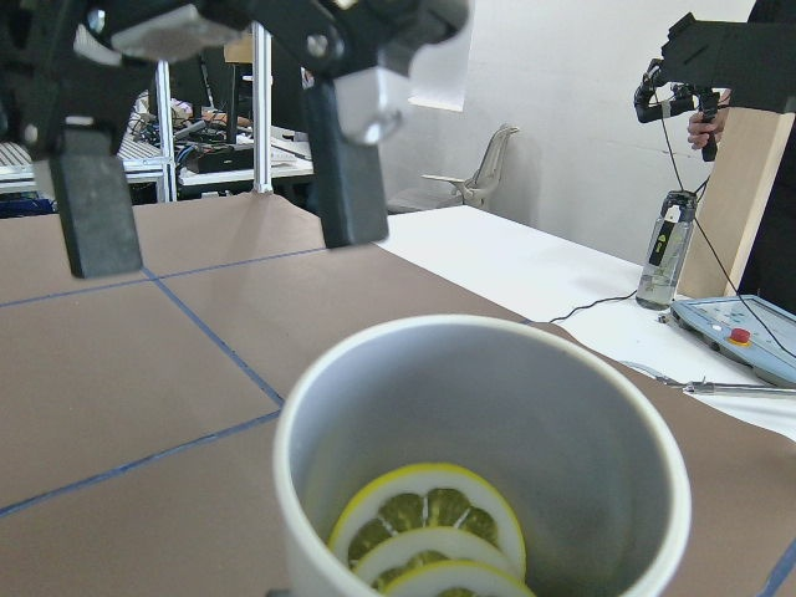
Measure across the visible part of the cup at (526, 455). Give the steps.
Real size ≈ 8.0 cm
Edges: (274, 455), (680, 455)
Apparent size = 680 − 274 = 406 px
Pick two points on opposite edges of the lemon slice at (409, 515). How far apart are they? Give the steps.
Real size ≈ 4.2 cm
Edges: (342, 512), (517, 521)
Apparent size = √((517 − 342)² + (521 − 512)²) = 175 px
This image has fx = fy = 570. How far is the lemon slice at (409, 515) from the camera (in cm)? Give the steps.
Depth = focal length × real size / apparent size = 570 × 4.2 / 175 = 13.7 cm
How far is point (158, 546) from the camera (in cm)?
42.4
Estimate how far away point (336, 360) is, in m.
0.13
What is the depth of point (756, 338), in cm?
100.9
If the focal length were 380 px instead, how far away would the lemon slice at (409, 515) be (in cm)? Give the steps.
Depth = focal length × real size / apparent size = 380 × 4.2 / 175 = 9.1 cm
